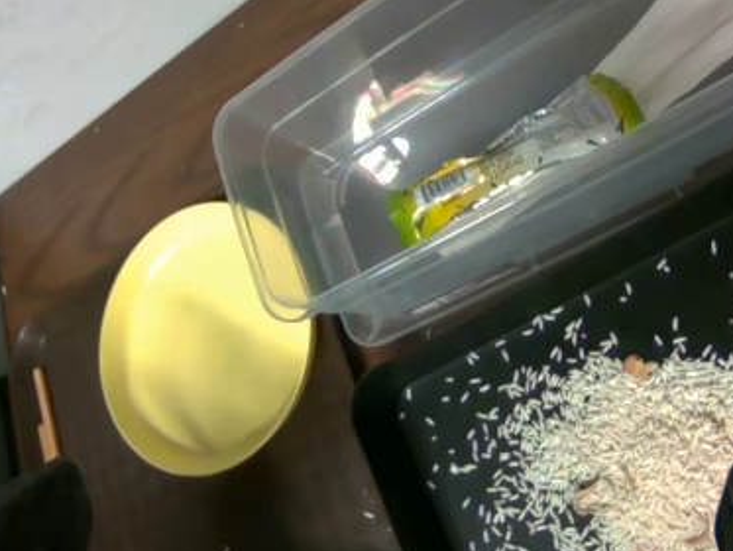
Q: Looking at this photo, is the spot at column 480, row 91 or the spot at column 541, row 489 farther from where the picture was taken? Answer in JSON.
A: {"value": "spot at column 480, row 91"}
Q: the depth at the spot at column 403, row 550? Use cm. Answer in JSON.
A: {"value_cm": 33.2}
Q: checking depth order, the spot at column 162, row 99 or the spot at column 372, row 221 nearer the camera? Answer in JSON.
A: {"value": "spot at column 372, row 221"}
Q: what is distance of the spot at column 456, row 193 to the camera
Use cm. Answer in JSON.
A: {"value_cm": 32.9}
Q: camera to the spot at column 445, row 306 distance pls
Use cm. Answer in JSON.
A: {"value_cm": 37.3}
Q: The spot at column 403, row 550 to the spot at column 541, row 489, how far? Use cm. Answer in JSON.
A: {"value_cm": 7.9}
